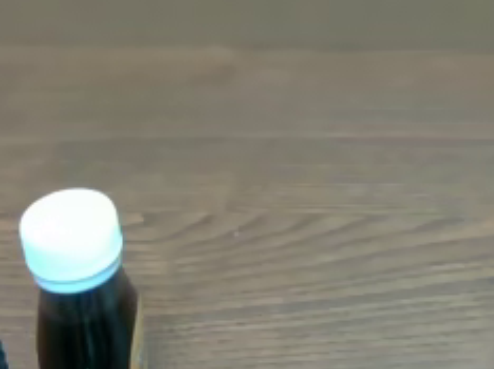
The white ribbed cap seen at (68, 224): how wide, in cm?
2.8 centimetres
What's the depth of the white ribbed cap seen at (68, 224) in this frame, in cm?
21.4 centimetres
